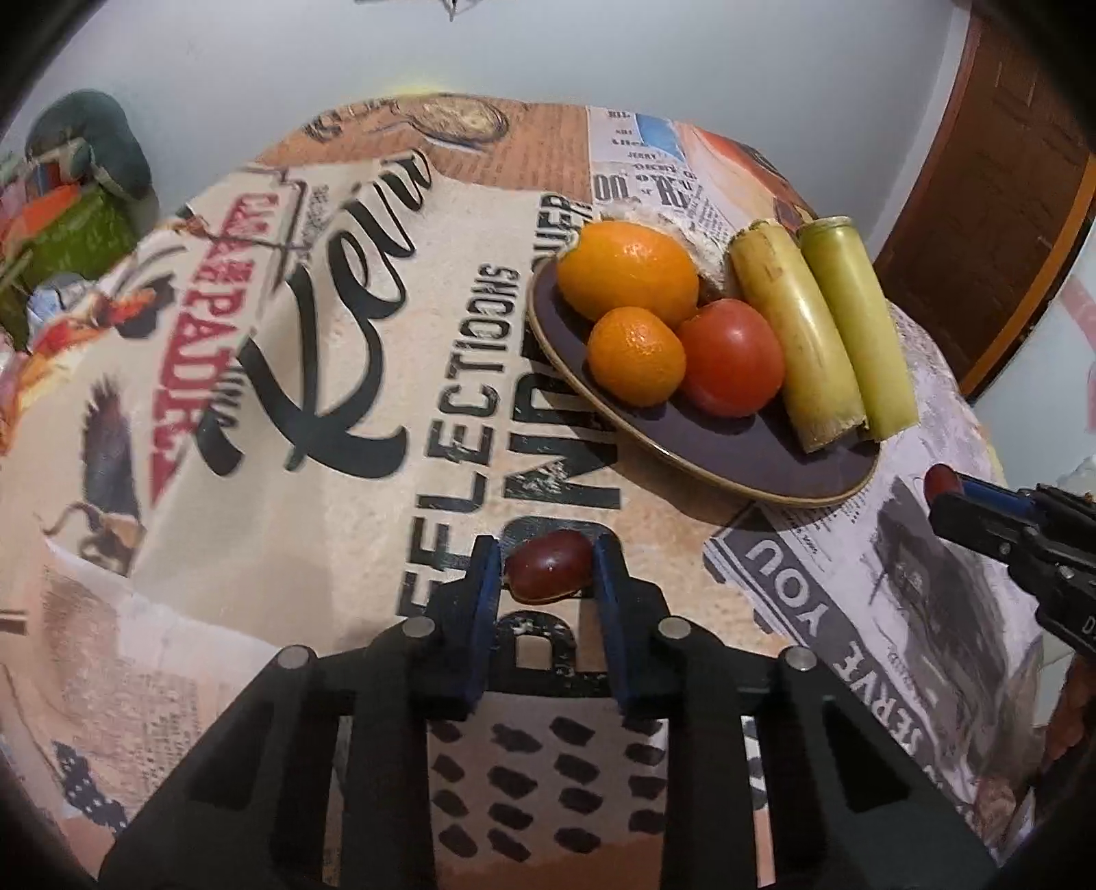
To get the red tomato at x=732, y=350 over to the newspaper-print cloth at x=268, y=437, would it have to go right or left in the image?
=> left
Which horizontal direction does the small orange at x=633, y=353 take toward the newspaper-print cloth at x=268, y=437 in this image, right or left?
=> left
In camera-relative terms, what left/right, up/down and forward/back movement carries the newspaper-print cloth at x=268, y=437 to the position of the dark oval plate at x=755, y=455? Use centimetres. No need to be exact.
=> right by 19 cm; down by 1 cm; forward by 3 cm
Is the gripper opening of 6.6 cm too narrow to fit around the small orange at x=633, y=353?
=> nope
